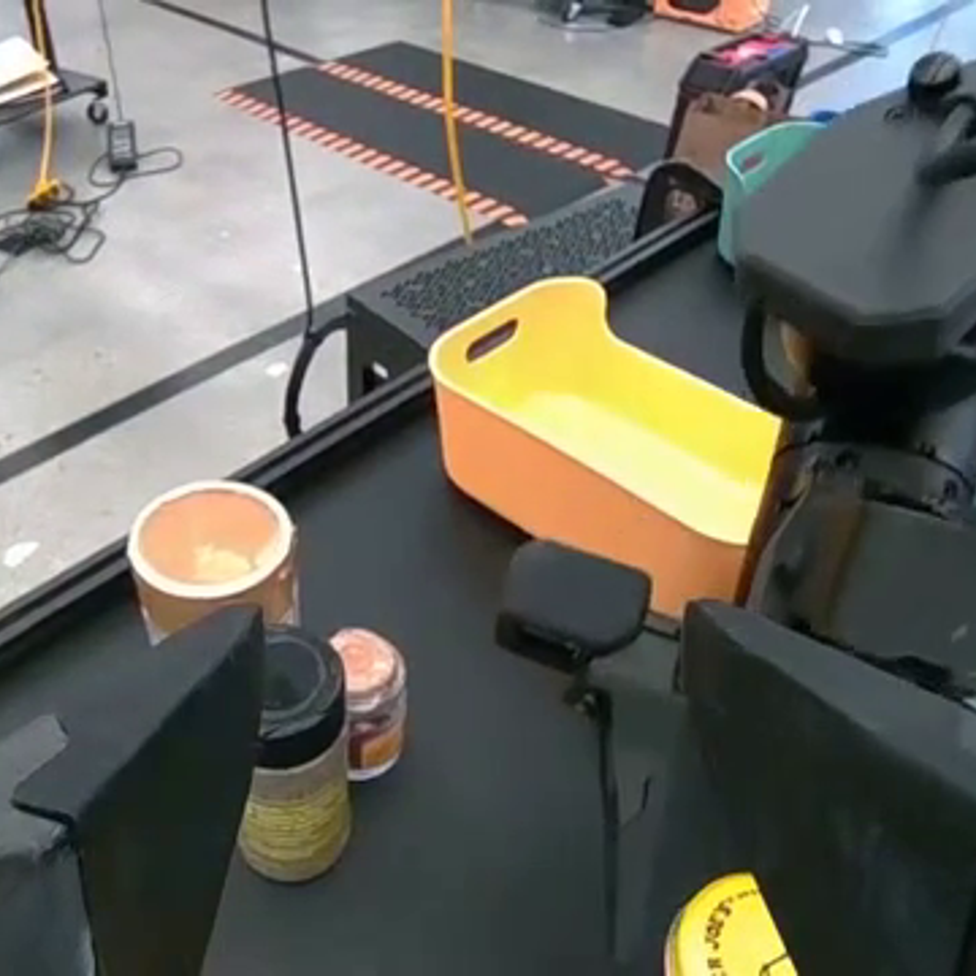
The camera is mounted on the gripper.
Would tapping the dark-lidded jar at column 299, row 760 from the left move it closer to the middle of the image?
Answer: yes
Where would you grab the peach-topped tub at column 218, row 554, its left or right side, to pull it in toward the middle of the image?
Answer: right
